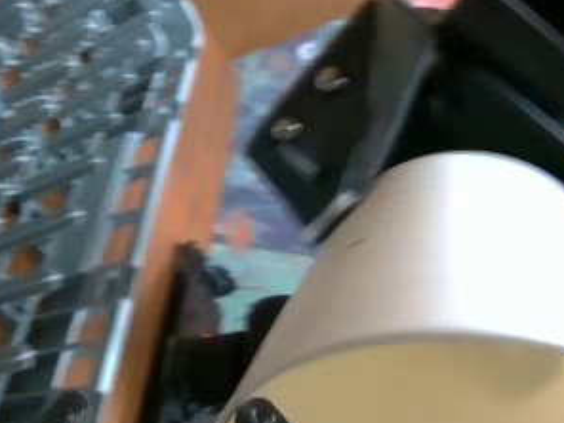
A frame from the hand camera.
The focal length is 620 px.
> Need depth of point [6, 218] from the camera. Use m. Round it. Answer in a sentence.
The estimated depth of point [6, 218] from the camera is 0.44 meters.
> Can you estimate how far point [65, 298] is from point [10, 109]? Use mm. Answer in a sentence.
The segment joining point [10, 109] and point [65, 298] has a length of 157 millimeters.
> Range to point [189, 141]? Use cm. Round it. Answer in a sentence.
From the viewpoint of this photo, point [189, 141] is 75 centimeters away.
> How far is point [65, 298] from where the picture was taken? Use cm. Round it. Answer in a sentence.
Looking through the camera, point [65, 298] is about 42 centimeters away.
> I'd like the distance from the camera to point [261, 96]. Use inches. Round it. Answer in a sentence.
Point [261, 96] is at a depth of 40 inches.
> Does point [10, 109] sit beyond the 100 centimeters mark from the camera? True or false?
false
